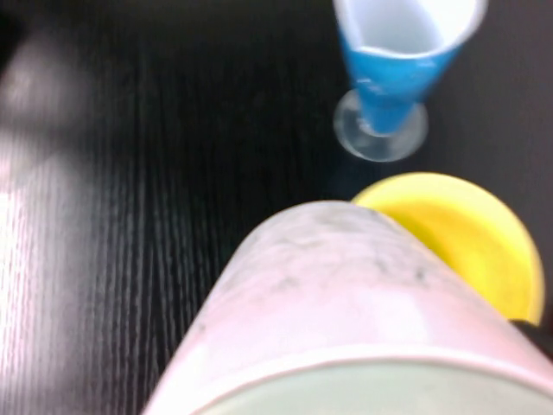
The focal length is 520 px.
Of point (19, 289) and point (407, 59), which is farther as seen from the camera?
point (19, 289)

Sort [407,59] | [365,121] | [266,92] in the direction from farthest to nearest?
1. [266,92]
2. [365,121]
3. [407,59]

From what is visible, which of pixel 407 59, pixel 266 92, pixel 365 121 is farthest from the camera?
pixel 266 92

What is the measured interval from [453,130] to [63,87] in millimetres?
242

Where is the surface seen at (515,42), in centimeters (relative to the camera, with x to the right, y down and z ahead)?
(14.7, -10.2, 31.4)

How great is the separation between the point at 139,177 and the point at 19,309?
4.04 inches

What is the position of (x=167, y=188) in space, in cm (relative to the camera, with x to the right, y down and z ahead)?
(-6.1, -1.5, 31.3)

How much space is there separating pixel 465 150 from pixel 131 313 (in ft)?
0.697

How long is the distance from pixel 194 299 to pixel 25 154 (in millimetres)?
142

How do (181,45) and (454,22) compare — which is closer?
(454,22)

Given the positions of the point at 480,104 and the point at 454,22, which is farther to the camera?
the point at 480,104

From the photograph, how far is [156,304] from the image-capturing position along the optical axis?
0.980 ft

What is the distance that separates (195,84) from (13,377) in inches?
7.94

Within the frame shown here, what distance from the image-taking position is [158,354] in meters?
0.293

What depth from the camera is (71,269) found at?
1.008 feet

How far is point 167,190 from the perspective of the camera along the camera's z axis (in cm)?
31.3

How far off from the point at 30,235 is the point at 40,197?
0.024m

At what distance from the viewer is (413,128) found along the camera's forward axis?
0.303m

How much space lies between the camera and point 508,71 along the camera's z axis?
12.23 inches

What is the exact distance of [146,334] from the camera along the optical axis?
295mm

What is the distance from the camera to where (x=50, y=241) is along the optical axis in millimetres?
312

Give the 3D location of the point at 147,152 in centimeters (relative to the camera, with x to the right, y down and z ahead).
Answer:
(-7.5, -3.7, 32.0)

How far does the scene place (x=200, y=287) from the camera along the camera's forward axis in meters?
0.298
